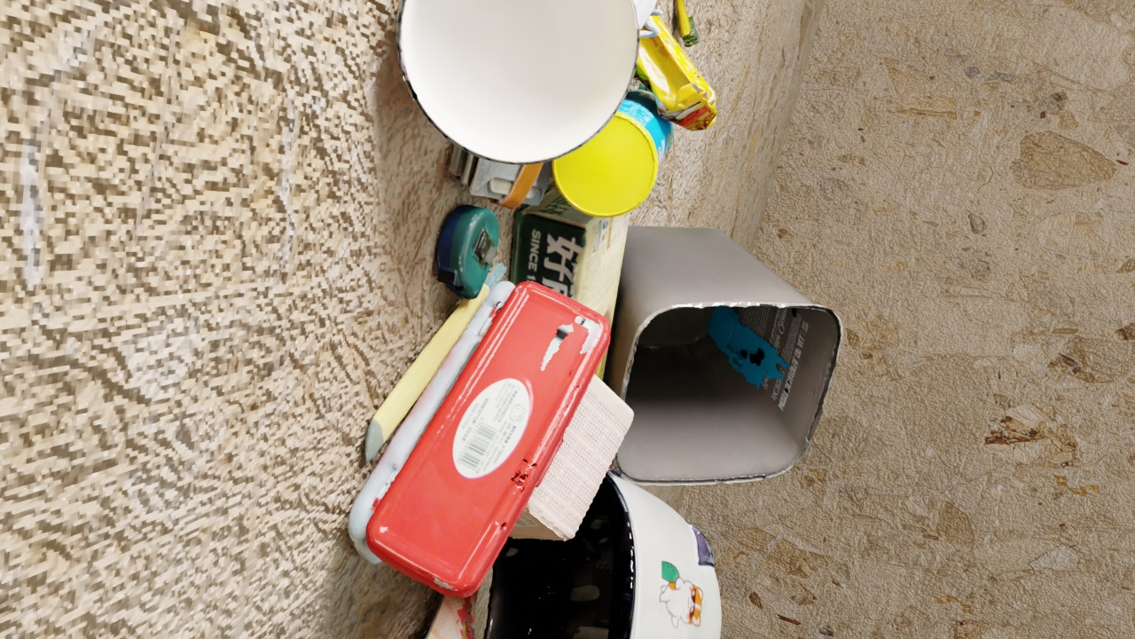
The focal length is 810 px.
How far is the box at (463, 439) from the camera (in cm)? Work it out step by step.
Edges: (560, 294), (399, 571)
Physical span parallel to the image plane ≈ 21.0 cm
Span in the image = √((560 − 399)² + (571 − 294)²) = 320 px
Distance from the camera = focal length × physical span / span in the image = 810 × 21.0 / 320 = 53.2 cm
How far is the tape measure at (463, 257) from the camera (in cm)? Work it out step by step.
Edges: (486, 208), (457, 295)
Physical span parallel to the image plane ≈ 5.9 cm
Span in the image = √((486 − 457)² + (295 − 208)²) = 92 px
Distance from the camera = focal length × physical span / span in the image = 810 × 5.9 / 92 = 51.9 cm
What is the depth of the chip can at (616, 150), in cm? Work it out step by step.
Edges: (572, 206), (667, 120)
Physical span parallel to the image plane ≈ 10.0 cm
Span in the image = √((667 − 572)² + (206 − 120)²) = 128 px
Distance from the camera = focal length × physical span / span in the image = 810 × 10.0 / 128 = 63.3 cm
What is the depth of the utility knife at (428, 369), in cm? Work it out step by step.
Edges: (501, 263), (363, 457)
Physical span parallel to the image plane ≈ 15.7 cm
Span in the image = √((501 − 363)² + (457 − 263)²) = 238 px
Distance from the camera = focal length × physical span / span in the image = 810 × 15.7 / 238 = 53.4 cm
